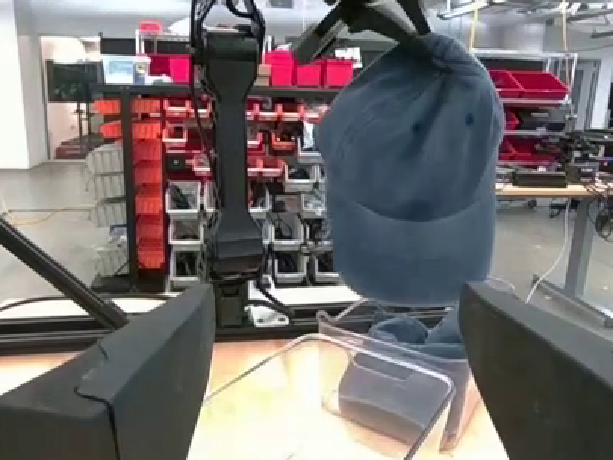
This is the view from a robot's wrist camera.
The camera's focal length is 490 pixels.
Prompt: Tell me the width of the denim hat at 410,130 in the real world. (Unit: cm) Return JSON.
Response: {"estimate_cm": 15.1}

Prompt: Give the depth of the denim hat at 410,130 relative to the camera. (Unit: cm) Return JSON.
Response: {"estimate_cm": 42.8}

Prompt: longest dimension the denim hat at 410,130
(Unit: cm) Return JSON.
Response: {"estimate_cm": 23.8}

